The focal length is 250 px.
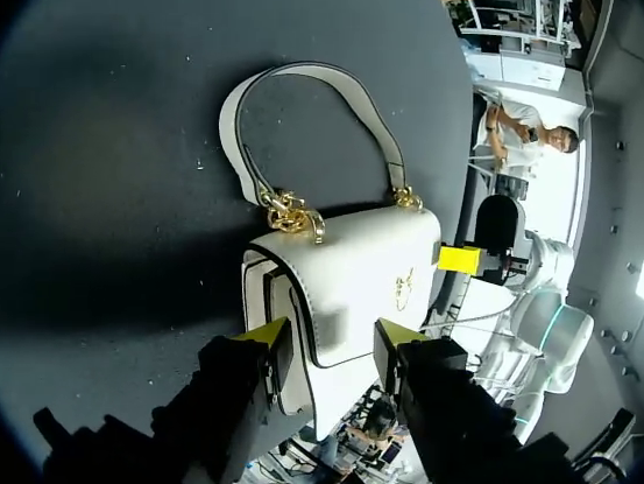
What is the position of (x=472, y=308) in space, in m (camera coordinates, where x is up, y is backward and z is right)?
(-1.282, -3.921, 2.818)

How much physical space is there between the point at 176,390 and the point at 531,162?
2.005 meters

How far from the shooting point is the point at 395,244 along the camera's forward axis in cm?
16.3

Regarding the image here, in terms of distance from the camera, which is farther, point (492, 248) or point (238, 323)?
point (492, 248)

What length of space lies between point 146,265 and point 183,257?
19mm

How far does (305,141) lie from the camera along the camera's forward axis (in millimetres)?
139

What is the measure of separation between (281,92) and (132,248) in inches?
4.20

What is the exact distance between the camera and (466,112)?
1.598 feet

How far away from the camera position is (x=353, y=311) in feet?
0.420

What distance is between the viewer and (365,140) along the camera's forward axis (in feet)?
0.601

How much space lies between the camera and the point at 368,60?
159 mm

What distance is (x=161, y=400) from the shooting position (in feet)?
0.329

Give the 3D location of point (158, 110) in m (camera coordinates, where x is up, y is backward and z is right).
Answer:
(0.052, -0.073, -0.067)

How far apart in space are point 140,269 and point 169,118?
6.5cm

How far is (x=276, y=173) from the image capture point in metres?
0.130

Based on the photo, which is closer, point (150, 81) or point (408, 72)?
point (150, 81)

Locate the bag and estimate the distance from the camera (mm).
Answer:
(351,278), 125 mm

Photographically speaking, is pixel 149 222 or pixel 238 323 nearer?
pixel 149 222
